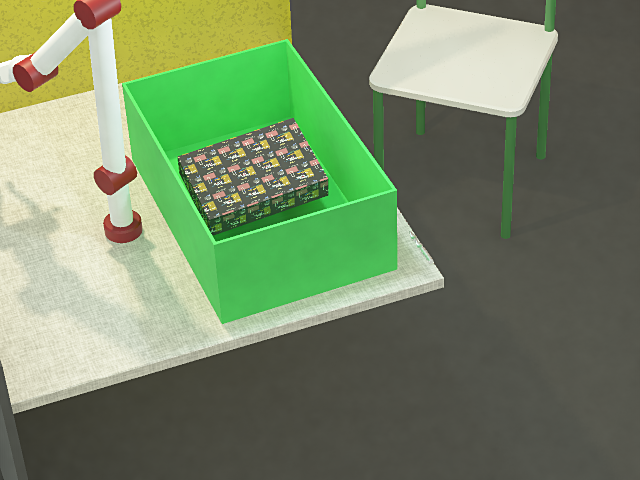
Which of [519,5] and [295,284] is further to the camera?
[519,5]

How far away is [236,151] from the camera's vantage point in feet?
12.16

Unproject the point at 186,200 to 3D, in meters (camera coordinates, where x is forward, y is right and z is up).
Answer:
(3.478, -0.275, 0.081)

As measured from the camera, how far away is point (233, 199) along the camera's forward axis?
3.62 meters

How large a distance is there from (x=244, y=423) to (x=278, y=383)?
16.2 centimetres

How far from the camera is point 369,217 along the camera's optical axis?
347.8 centimetres

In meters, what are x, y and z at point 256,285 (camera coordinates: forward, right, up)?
(3.469, -0.130, -0.093)

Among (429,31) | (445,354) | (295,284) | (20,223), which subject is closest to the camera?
(295,284)

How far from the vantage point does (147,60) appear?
4.14 m

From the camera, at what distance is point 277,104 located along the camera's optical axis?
156.68 inches

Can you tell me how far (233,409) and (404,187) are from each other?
99.5cm

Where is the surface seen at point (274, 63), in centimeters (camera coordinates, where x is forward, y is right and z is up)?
(390.1, -10.5, 40.8)

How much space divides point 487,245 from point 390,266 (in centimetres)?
123.8

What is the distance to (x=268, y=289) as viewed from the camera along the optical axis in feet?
11.45

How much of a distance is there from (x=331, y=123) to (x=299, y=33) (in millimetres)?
1932

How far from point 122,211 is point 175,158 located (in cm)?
29.9

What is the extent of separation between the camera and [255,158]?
3.69 metres

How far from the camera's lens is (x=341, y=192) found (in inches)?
149.64

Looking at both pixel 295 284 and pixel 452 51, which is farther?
pixel 452 51

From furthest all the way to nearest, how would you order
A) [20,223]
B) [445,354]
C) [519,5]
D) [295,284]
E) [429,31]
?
1. [519,5]
2. [429,31]
3. [445,354]
4. [20,223]
5. [295,284]

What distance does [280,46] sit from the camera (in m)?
3.88

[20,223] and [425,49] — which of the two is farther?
[425,49]

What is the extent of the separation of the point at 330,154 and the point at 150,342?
2.106ft
